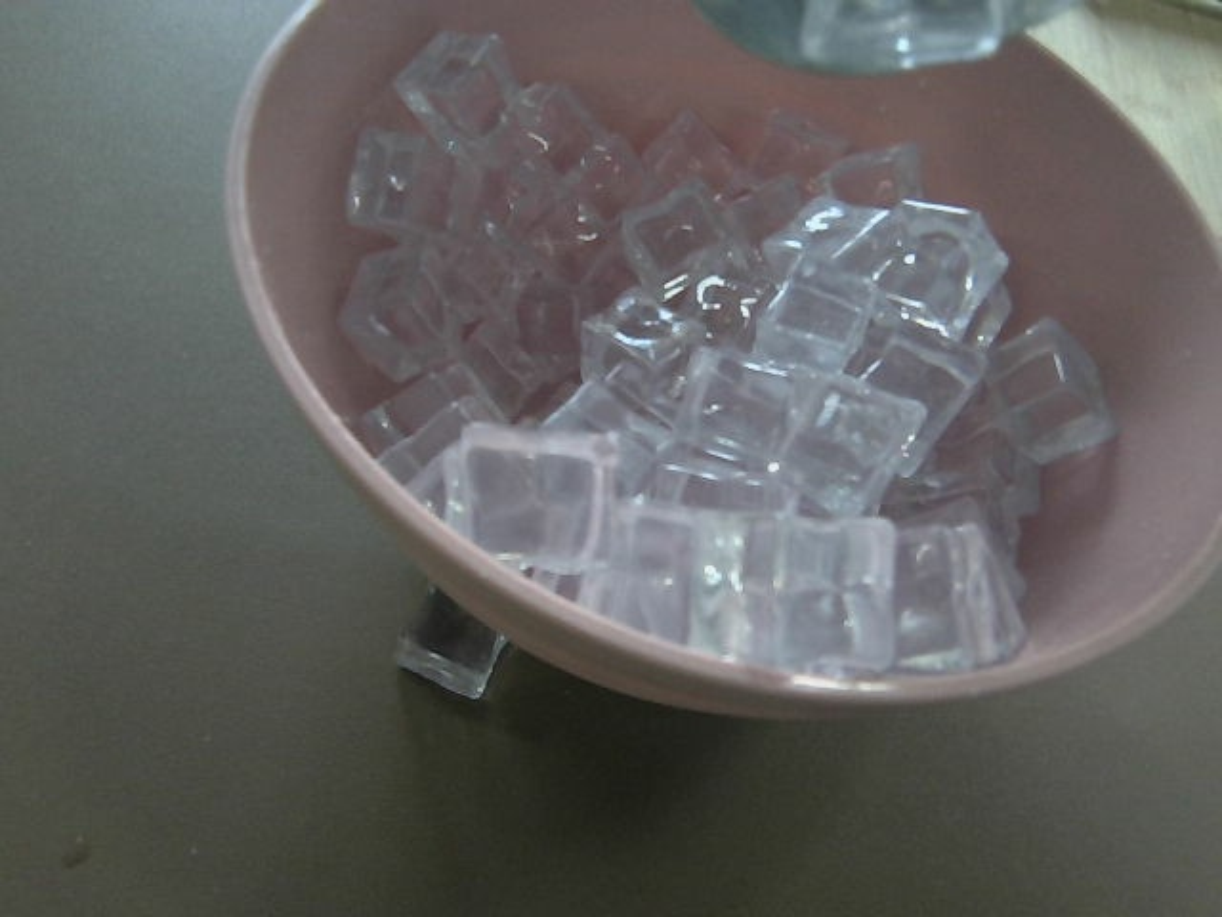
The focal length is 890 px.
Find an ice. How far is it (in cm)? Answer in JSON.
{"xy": [1045, 390], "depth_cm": 19.4}
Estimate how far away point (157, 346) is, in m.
0.246
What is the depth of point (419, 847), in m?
0.184
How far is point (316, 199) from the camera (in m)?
0.166
